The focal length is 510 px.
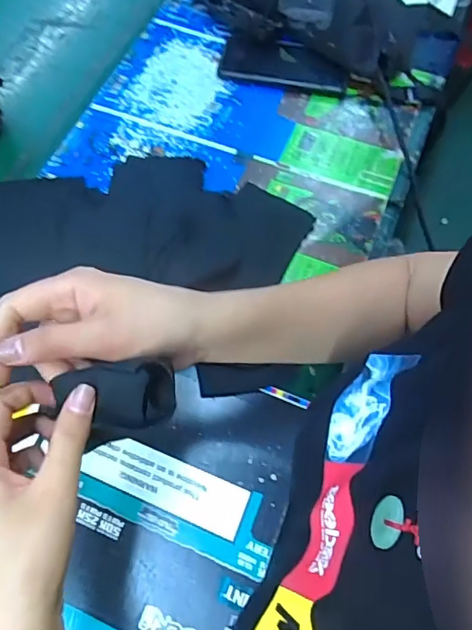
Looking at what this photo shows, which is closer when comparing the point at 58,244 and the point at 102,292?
the point at 102,292

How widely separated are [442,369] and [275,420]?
0.714ft

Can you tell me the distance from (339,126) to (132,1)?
0.34 metres

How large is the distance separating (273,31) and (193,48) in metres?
0.10

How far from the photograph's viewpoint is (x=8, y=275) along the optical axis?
495 millimetres

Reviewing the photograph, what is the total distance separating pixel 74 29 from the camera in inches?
26.80

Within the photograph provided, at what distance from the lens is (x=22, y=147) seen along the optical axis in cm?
59.9

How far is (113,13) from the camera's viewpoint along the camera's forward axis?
26.93 inches

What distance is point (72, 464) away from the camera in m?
0.27

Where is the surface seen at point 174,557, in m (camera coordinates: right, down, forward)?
(-0.051, 0.193, 0.402)

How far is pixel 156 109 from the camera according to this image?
0.62m

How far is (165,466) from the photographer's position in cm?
43.1

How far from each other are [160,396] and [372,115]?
486 mm

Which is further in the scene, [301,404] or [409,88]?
[409,88]

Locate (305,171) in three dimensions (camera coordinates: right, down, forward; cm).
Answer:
(7.4, -16.2, 59.1)

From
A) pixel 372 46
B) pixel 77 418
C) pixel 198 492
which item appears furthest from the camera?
pixel 372 46

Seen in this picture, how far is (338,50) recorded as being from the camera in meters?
0.66

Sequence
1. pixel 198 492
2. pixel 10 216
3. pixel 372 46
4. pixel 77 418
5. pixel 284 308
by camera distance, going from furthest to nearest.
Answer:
pixel 372 46
pixel 10 216
pixel 198 492
pixel 284 308
pixel 77 418

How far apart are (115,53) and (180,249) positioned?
1.097 ft

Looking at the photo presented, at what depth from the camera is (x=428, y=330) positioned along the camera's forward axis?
1.009 feet

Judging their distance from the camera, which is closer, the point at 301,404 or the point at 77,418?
the point at 77,418

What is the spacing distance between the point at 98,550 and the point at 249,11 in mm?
667

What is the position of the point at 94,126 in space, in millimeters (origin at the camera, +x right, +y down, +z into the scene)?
(-173, -226, 603)
